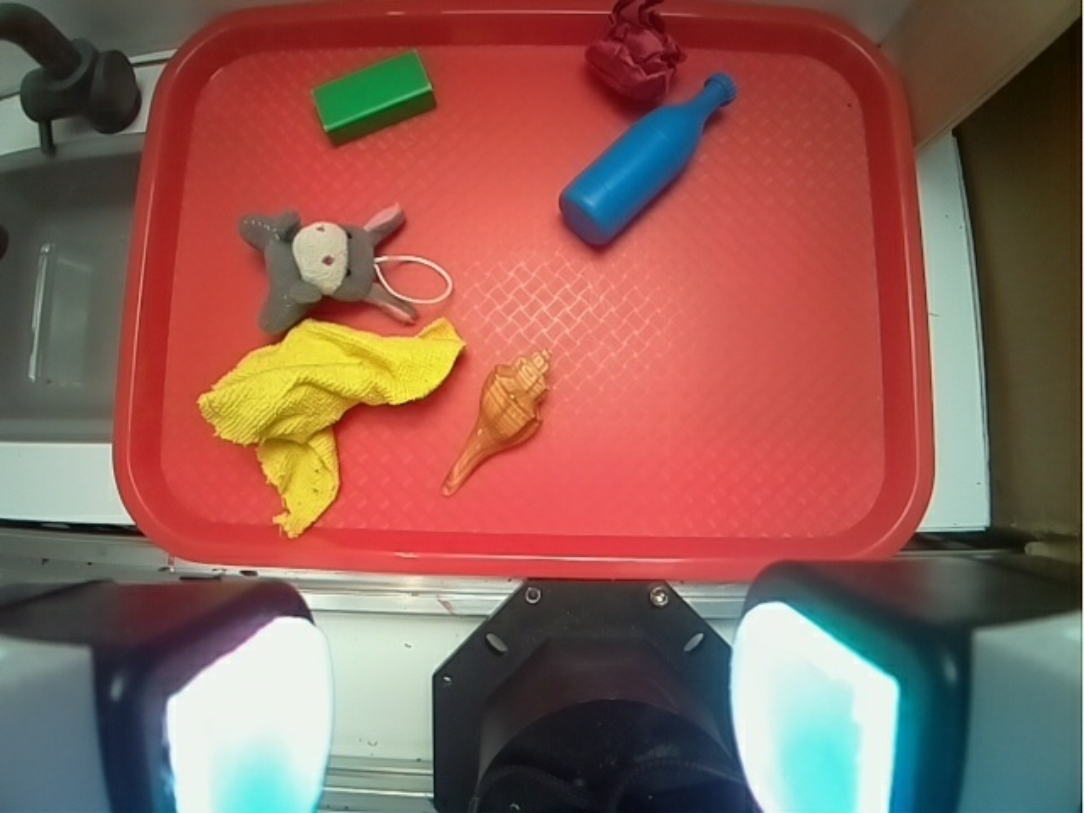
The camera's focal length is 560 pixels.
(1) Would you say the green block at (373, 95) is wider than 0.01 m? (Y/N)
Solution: Y.
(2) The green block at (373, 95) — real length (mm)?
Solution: close to 63 mm
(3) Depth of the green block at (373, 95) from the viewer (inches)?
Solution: 11.5 in or so.
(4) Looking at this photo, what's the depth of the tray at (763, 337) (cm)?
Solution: I'd estimate 28.5 cm.
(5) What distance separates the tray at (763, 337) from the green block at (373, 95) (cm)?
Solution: The distance is about 24.2 cm.
